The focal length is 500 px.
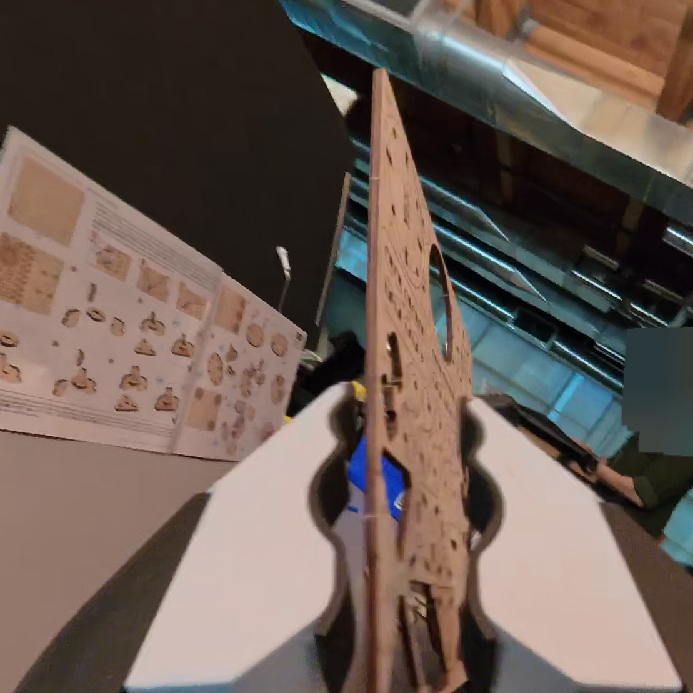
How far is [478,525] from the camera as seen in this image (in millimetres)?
98

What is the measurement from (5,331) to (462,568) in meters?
0.305

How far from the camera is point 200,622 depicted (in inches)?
2.68

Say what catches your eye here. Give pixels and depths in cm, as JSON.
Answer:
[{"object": "thin laser-cut wooden sheet", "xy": [415, 301], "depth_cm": 17.5}, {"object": "black panel", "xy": [110, 42], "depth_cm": 40.8}, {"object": "open instruction leaflet", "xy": [110, 327], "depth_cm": 40.0}, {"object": "person", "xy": [655, 477], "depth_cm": 185.1}]

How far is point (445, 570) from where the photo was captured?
15.9 cm

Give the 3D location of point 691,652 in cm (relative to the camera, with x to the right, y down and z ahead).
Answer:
(4.6, 4.0, 5.4)

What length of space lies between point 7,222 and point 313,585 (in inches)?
13.40

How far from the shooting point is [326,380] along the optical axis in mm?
2855

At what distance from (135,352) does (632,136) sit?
304.1 centimetres

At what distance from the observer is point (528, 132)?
3.140 meters

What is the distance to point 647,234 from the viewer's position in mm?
4036

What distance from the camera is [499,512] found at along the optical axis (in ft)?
0.283

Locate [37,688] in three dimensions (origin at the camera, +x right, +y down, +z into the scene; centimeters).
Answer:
(-3.8, 4.3, 6.1)

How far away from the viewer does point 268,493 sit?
0.095 m
